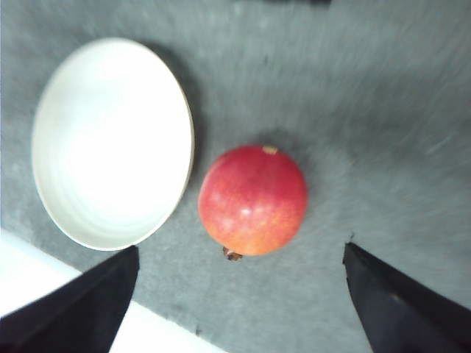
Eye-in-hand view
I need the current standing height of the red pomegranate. Its top is 7.3 cm up.
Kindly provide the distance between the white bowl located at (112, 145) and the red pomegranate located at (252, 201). About 20.5 cm, straight-line.
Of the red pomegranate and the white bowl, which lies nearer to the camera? The closer one is the red pomegranate.
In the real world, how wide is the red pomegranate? About 7.8 cm.
